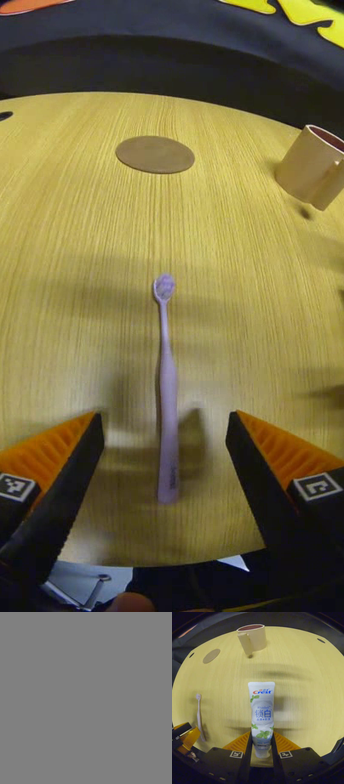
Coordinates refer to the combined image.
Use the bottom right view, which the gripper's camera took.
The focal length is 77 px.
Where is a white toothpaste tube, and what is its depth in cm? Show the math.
Position in the image: (262, 714)
Edge pixels: (251, 720), (273, 720)
Span in the image = 273 - 251 = 22 px
Real span ≈ 3.4 cm
Depth = focal length * real span / span in the image = 77 * 3.4 / 22 = 11.9 cm
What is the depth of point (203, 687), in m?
0.198
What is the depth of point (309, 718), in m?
0.151
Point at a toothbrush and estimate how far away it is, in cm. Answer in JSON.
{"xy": [199, 717], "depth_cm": 17.3}
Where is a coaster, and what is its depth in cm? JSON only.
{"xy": [211, 656], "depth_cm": 23.0}
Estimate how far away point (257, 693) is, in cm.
11.8
